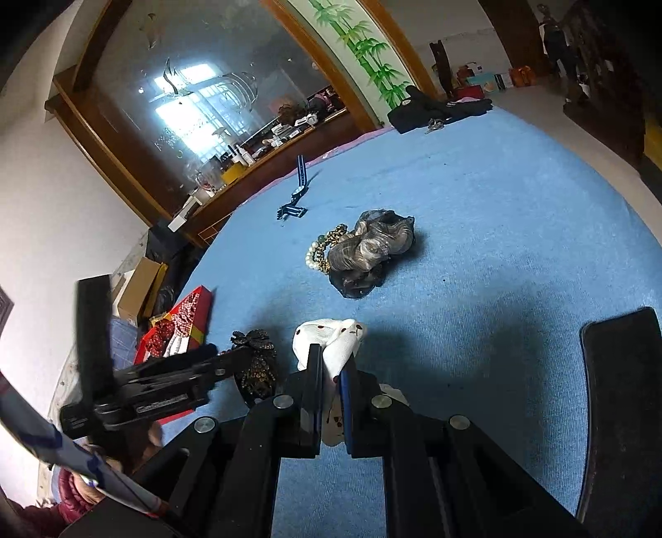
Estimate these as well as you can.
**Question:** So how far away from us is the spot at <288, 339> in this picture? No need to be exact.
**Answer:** ~11 in

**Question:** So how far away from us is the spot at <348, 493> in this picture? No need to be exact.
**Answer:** ~5 in

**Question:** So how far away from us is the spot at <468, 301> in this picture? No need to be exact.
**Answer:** ~7 in

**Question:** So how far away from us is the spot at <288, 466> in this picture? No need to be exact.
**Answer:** ~7 in

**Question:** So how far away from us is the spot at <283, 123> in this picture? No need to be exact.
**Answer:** ~32 in

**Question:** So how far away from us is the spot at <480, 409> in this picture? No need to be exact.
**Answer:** ~5 in

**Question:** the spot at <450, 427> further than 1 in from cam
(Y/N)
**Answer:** Y

